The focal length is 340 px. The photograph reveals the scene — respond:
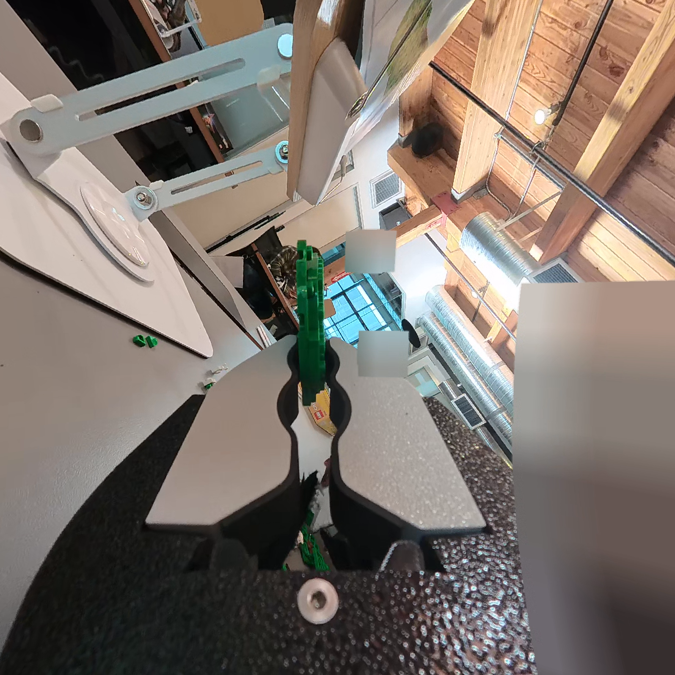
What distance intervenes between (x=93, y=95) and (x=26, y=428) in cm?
16.3

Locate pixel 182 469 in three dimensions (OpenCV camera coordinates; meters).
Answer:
(-0.034, 0.029, 0.069)

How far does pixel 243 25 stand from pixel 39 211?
156.0 centimetres

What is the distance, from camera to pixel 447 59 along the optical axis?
12.921 feet

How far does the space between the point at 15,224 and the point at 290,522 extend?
0.177 meters

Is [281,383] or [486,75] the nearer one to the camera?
[281,383]

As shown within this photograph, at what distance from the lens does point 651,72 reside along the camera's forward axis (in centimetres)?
208.9

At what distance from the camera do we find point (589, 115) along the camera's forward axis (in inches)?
114.21

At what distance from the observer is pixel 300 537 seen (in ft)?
0.910

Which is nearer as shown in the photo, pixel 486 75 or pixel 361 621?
pixel 361 621

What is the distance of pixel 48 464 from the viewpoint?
101 millimetres

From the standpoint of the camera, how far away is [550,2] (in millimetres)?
2791

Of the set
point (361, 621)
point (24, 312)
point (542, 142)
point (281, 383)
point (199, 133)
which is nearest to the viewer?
point (361, 621)

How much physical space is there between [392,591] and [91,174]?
0.337 m

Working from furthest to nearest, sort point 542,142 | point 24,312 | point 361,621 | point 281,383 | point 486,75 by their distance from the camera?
point 486,75 → point 542,142 → point 24,312 → point 281,383 → point 361,621

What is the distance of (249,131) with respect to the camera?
387.0 cm

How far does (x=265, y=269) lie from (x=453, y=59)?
9.950ft

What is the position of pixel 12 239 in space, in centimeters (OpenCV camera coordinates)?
(-13.8, -4.0, 13.8)

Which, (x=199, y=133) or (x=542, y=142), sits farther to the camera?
(x=542, y=142)

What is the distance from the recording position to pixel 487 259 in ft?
11.248

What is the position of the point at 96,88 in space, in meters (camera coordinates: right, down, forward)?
(-0.119, -0.120, 0.169)

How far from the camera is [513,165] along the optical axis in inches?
150.00

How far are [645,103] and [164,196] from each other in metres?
3.025
